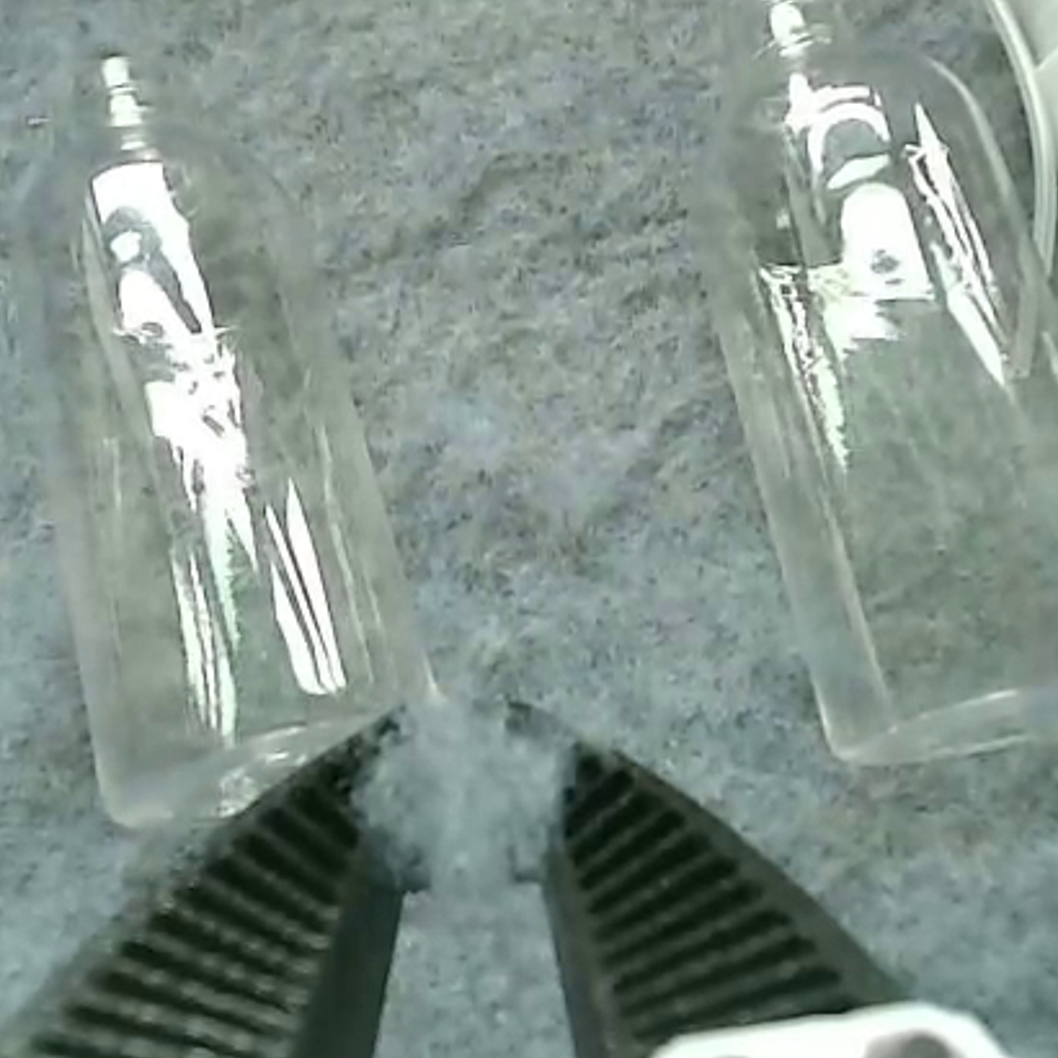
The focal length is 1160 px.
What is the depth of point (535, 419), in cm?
18.0
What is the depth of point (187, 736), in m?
0.138
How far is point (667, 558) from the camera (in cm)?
17.1
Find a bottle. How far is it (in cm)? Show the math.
Location: (976, 597)
Edge pixels: (742, 407), (1053, 314)
Size in pixels = √((1053 − 742)² + (407 − 314)²) = 325 px
Physical size ≈ 4.8 cm
Distance from the camera = focal length × physical size / size in pixels = 1160 × 4.8 / 325 = 17.1 cm
